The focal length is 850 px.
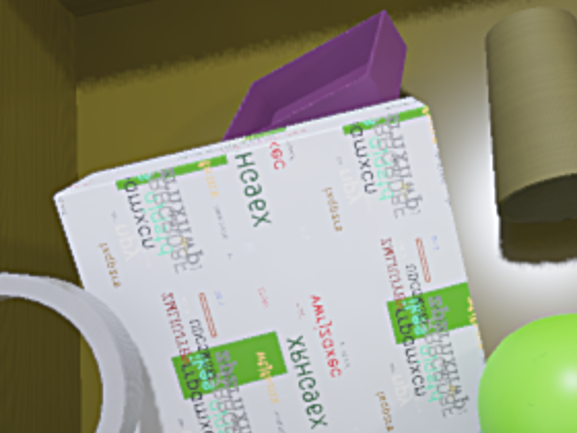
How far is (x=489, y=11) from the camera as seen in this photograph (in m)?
0.517

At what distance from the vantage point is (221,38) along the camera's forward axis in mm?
567

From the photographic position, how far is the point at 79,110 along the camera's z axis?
0.581m

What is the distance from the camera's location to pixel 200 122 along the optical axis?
1.812ft

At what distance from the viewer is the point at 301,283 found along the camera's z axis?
352mm

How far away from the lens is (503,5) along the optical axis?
20.31 inches

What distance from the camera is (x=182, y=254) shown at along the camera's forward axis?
351 millimetres

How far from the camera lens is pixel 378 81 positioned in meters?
0.403
